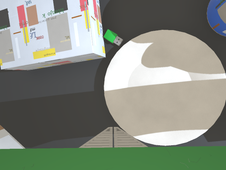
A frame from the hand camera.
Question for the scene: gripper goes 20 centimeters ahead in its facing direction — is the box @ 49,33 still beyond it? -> no
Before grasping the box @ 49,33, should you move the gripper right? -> no
